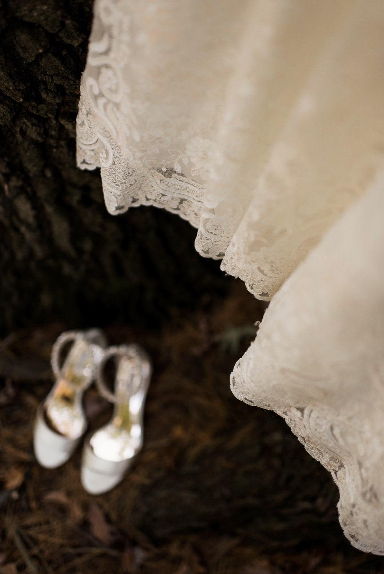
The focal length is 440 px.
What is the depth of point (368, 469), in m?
0.347
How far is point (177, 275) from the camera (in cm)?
70.5
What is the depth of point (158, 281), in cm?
70.8
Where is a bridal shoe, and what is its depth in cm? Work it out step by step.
Position in the image: (122, 421)
Opposite edges: (99, 493), (136, 345)
Size in pixels = sqrt((136 - 99)^2 + (493 - 345)^2) = 153 px
Real size: about 22.6 cm
Distance = focal length * real size / size in pixels = 440 * 22.6 / 153 = 65.0 cm
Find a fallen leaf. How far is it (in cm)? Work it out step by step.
Position in the image: (101, 526)
Opposite edges: (89, 506), (112, 543)
Size in pixels = sqrt((112 - 89)^2 + (543 - 506)^2) = 44 px
Real size: about 6.2 cm
Distance = focal length * real size / size in pixels = 440 * 6.2 / 44 = 62.0 cm
